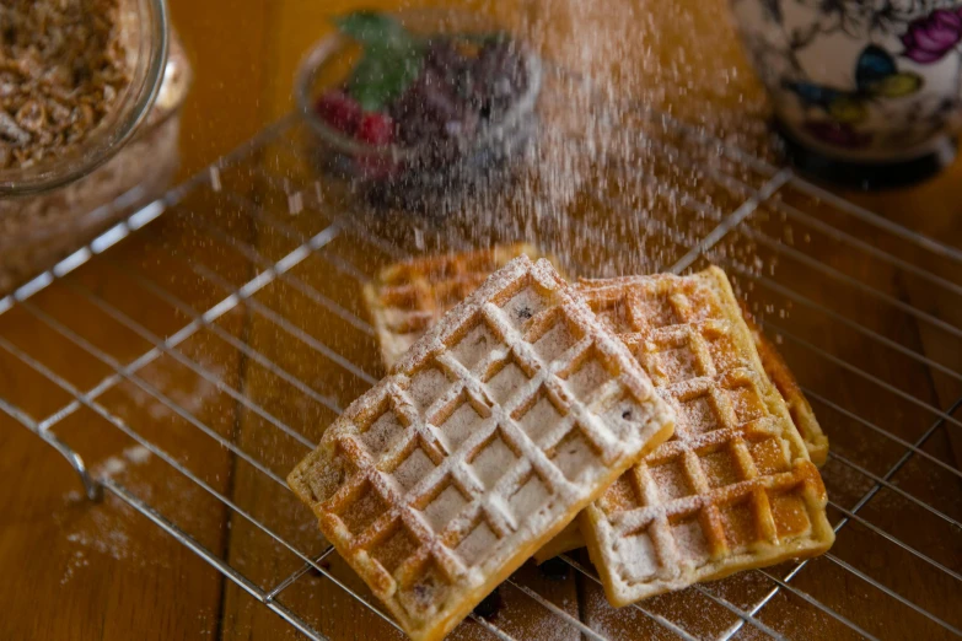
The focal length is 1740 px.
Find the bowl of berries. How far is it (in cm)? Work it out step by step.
Location: (419, 103)
Edges: (299, 106), (535, 101)
Size in the image = sqrt((535 - 299)^2 + (106 - 101)^2) = 236 px
Actual size: about 10.8 cm
Depth = focal length * actual size / size in the image = 1740 * 10.8 / 236 = 79.6 cm
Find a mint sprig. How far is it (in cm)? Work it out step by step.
Location: (381, 58)
Edges: (374, 12), (387, 103)
Size in the image = sqrt((387 - 374)^2 + (103 - 12)^2) = 92 px
Actual size: about 4.2 cm
Depth = focal length * actual size / size in the image = 1740 * 4.2 / 92 = 79.4 cm
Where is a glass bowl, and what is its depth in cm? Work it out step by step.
Location: (428, 156)
Edges: (302, 114), (531, 132)
Size in the image = sqrt((531 - 302)^2 + (132 - 114)^2) = 230 px
Actual size: about 10.5 cm
Depth = focal length * actual size / size in the image = 1740 * 10.5 / 230 = 79.4 cm
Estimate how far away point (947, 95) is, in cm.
75.5
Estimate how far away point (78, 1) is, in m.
0.750
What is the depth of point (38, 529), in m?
0.714
